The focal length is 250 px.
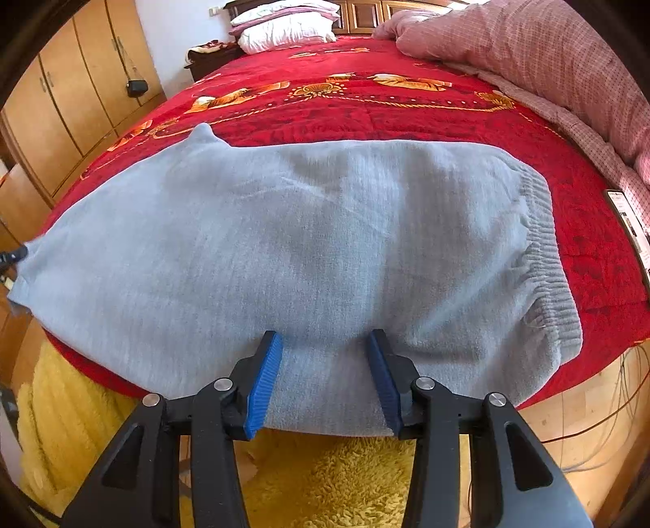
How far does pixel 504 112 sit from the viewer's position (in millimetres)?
231

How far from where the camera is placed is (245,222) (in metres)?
0.138

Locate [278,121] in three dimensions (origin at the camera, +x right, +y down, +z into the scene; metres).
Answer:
(-0.049, -0.158, 0.224)

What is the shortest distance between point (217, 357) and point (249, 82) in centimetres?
54.8

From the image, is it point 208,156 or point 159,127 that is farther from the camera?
point 159,127

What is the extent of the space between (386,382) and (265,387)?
1.74 inches

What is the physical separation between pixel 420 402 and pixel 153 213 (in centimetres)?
21.5

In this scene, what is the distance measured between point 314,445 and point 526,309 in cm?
12.1

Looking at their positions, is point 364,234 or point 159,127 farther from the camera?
point 159,127

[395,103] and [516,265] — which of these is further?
[395,103]

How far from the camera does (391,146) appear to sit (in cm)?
14.0

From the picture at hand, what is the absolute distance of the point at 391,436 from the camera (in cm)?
9.5

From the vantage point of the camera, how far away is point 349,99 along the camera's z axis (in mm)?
247

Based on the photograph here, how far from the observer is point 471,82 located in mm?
322

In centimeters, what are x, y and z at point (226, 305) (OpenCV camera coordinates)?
(-5.0, 1.7, 11.9)

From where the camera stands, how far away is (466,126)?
0.197 m

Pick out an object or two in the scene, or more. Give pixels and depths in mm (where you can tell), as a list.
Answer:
- pink quilt [549, 61]
- yellow rug [325, 479]: 88 mm
- ribbed waistband [544, 260]

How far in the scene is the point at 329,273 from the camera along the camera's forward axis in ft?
0.384
